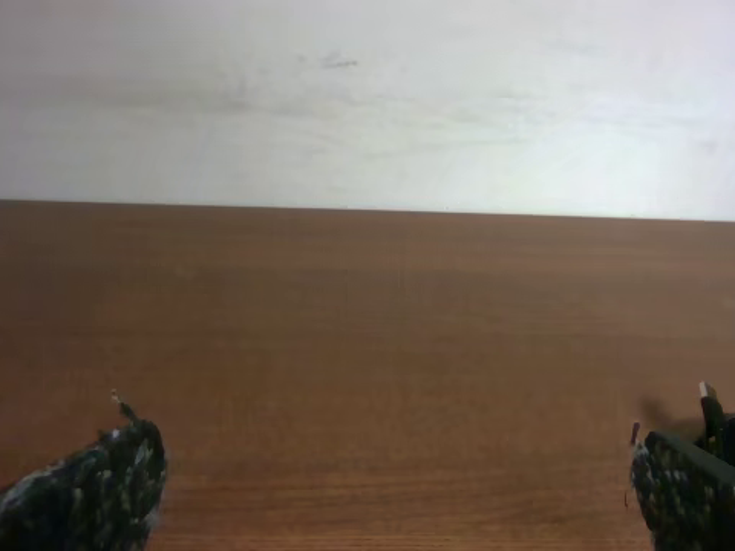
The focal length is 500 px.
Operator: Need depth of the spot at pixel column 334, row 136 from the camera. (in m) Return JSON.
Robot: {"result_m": 0.589}
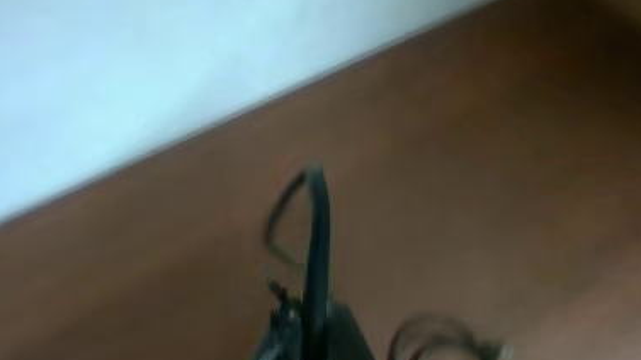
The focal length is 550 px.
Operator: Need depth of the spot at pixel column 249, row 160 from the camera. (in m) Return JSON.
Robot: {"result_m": 0.701}
